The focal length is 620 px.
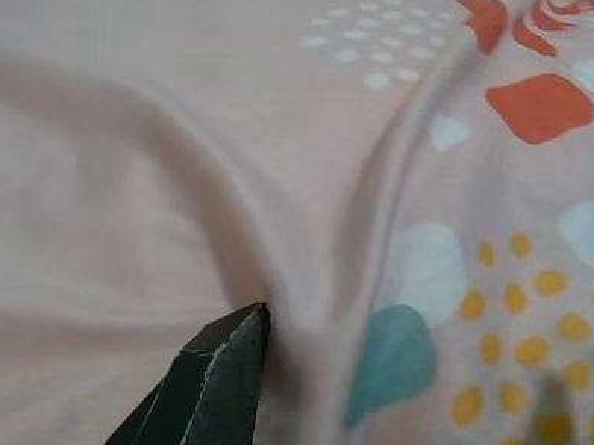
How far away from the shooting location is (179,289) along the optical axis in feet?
0.395

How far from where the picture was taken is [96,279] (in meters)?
0.121

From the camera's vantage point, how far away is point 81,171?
13.5 centimetres

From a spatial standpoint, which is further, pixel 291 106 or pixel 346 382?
pixel 291 106

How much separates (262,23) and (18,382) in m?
0.125

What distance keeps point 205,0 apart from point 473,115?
3.83 inches

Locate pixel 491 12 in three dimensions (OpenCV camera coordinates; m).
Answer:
(0.068, -0.073, 0.210)

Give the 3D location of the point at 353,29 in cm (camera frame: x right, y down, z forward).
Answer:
(1.8, -5.9, 19.0)

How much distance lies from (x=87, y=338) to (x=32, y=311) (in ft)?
0.036

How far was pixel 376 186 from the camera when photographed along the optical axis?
13.6cm

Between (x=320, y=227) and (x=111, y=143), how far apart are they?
5.0 centimetres

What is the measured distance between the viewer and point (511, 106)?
16.6cm

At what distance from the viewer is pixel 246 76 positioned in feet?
0.528

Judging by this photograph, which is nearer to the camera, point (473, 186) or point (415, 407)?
point (415, 407)

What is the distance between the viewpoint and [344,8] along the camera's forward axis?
205mm

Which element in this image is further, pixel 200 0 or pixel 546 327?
pixel 200 0

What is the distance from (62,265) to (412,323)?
0.223ft

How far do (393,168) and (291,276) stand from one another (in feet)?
0.130

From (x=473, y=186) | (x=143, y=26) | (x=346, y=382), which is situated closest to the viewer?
(x=346, y=382)

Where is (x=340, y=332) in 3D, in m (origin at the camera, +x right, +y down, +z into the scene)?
(0.008, 0.020, 0.114)

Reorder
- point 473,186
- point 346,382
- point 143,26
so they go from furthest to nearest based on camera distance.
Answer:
point 143,26
point 473,186
point 346,382

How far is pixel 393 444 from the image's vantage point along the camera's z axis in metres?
0.111

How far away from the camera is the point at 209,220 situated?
0.414ft
